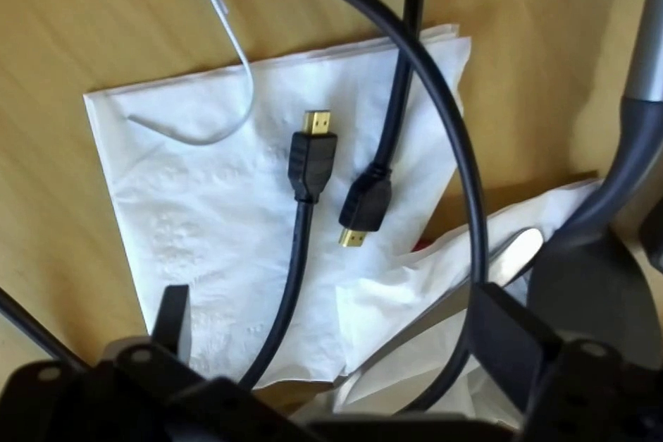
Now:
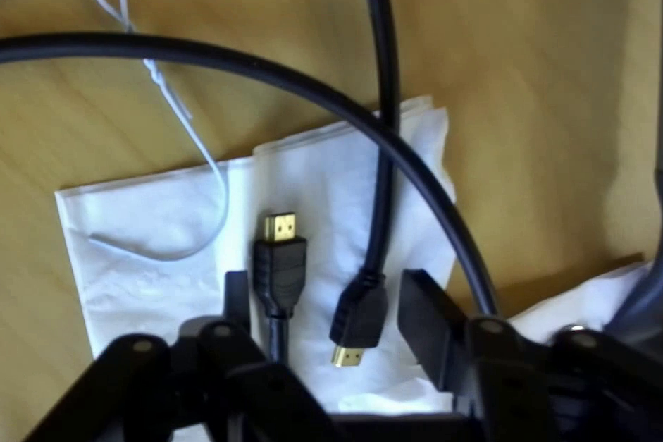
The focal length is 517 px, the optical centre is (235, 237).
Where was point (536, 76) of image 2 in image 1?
[537, 0]
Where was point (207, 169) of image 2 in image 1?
[237, 63]
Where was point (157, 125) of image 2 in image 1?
[195, 16]
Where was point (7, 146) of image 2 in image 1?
[57, 24]
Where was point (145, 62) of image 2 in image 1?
out of view
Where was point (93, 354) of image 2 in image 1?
[124, 223]
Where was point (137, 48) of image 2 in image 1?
out of view
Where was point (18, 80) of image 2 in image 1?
out of view
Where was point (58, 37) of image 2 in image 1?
out of view
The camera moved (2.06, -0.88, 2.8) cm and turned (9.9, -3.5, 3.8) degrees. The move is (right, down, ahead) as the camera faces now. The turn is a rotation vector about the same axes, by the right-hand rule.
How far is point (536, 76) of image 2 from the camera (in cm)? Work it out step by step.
In image 1: (537, 0)
Lens distortion: small
With the camera's turn undone = (537, 0) rotated by (-9.9, 3.5, -3.8) degrees = (546, 75)
Shift in x = 546 − 536 = 10 px
Pixels from centre = 546 − 235 = 311 px
Depth = (focal length × move right − pixels from centre × move ahead) ÷ shift = (517 × 2.06 − 311 × 2.8) ÷ 10 = (1065.02 − 870.8) ÷ 10 = 194.22 ÷ 10 = 19.4 cm
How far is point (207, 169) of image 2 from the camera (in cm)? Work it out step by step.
In image 1: (237, 63)
Lens distortion: small
With the camera's turn undone = (237, 63) rotated by (-9.9, 3.5, -3.8) degrees = (260, 157)
Shift in x = 260 − 207 = 53 px
Pixels from centre = 260 − 235 = 25 px
Depth = (focal length × move right − pixels from centre × move ahead) ÷ shift = (517 × 2.06 − 25 × 2.8) ÷ 53 = (1065.02 − 70) ÷ 53 = 995.02 ÷ 53 = 18.8 cm
